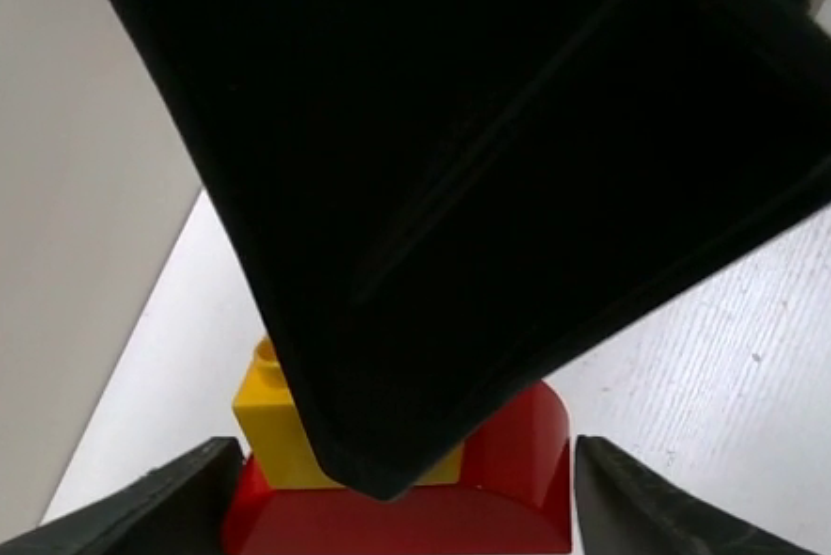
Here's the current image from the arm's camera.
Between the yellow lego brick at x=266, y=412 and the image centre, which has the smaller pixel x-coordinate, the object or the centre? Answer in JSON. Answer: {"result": "the object"}
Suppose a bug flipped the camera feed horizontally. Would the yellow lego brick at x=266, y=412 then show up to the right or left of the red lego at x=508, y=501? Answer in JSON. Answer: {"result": "right"}
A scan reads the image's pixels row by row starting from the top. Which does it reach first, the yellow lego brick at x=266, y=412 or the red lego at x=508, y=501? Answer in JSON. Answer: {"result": "the yellow lego brick"}
